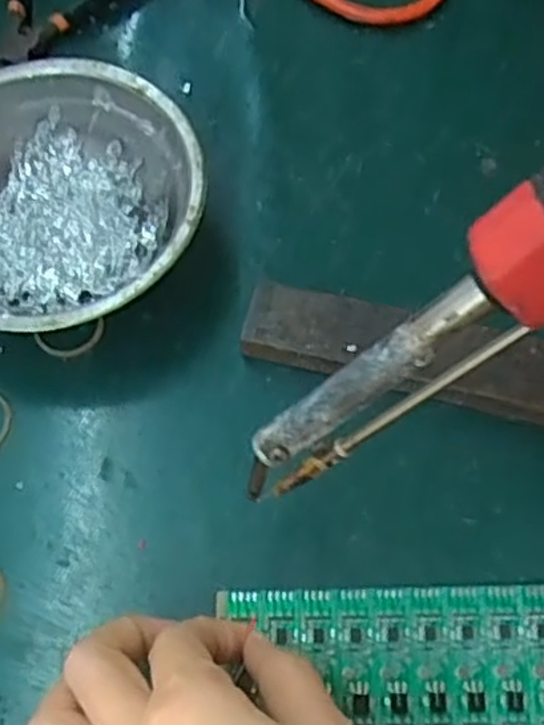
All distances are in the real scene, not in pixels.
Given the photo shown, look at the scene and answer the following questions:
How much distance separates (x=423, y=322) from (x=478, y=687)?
5.55 inches

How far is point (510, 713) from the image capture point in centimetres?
28.0

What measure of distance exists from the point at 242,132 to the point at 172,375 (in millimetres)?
125

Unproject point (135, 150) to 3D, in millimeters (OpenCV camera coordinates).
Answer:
(-61, -93, 370)

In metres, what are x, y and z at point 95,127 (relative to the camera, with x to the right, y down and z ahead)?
(-0.079, -0.104, 0.371)

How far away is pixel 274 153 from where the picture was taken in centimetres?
38.4

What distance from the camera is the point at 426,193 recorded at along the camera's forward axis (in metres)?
0.37

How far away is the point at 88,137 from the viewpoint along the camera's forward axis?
374 millimetres

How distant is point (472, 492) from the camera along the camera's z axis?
12.54 inches

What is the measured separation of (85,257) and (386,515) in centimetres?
16.6

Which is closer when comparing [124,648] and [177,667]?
[177,667]

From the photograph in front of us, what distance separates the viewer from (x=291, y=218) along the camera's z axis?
369 mm

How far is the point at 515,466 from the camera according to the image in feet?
1.06

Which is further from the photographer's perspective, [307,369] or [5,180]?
[5,180]

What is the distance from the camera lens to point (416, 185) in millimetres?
373

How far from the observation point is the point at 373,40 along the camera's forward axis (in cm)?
40.9

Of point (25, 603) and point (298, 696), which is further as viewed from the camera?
point (25, 603)

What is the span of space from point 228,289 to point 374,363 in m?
0.14

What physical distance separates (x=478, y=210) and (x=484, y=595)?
0.17 metres

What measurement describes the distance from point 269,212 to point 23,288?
11.2 cm

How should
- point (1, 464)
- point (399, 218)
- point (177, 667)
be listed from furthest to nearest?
1. point (399, 218)
2. point (1, 464)
3. point (177, 667)

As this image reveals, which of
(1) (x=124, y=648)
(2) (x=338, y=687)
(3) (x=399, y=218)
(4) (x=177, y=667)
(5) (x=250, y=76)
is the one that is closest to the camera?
(4) (x=177, y=667)

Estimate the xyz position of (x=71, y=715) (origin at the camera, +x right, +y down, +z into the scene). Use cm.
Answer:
(-6.1, 10.6, 23.8)
